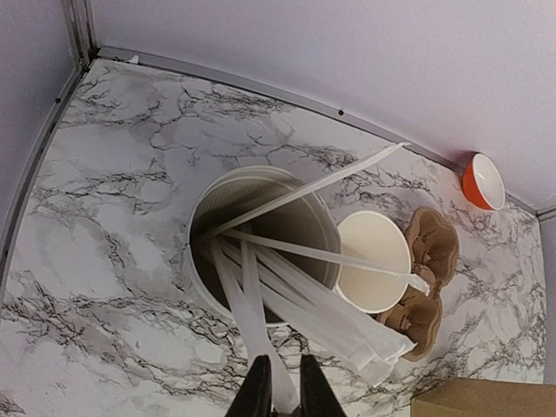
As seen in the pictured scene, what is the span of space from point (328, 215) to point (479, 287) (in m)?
0.444

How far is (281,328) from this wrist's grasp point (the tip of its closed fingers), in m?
0.240

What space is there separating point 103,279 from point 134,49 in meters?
0.340

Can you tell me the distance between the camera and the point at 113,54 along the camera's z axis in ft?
1.154

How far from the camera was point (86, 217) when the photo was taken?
27.8 centimetres

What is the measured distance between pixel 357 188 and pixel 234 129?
0.191 m

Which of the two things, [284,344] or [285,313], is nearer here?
[285,313]

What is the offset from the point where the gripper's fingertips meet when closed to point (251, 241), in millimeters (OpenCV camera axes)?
(-25, -32, 130)

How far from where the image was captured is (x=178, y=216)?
0.317m

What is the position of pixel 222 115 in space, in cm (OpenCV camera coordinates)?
(-8.1, -13.3, 37.4)

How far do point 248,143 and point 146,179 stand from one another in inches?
5.46

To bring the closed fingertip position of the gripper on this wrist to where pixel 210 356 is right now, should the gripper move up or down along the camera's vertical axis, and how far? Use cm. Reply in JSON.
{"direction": "down", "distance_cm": 10.0}

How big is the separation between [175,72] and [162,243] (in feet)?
0.803

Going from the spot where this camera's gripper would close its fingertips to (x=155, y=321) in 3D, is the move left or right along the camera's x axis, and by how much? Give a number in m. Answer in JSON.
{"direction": "left", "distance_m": 0.135}

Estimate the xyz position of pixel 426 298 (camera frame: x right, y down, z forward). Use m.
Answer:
(0.195, 0.115, 0.358)

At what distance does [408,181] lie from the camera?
0.460 metres

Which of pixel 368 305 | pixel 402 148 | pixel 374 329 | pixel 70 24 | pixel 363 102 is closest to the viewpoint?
pixel 374 329

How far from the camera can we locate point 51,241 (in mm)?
256

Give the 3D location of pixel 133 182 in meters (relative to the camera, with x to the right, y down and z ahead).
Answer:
(-0.174, -0.037, 0.308)

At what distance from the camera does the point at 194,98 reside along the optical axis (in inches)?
14.41

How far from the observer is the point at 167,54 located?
37.8cm

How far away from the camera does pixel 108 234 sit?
28.3cm

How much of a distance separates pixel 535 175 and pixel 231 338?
0.730m

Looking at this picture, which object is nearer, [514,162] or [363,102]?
[363,102]

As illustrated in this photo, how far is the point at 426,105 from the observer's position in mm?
418

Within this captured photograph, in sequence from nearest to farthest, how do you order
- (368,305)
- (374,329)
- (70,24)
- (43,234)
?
(374,329) < (368,305) < (43,234) < (70,24)
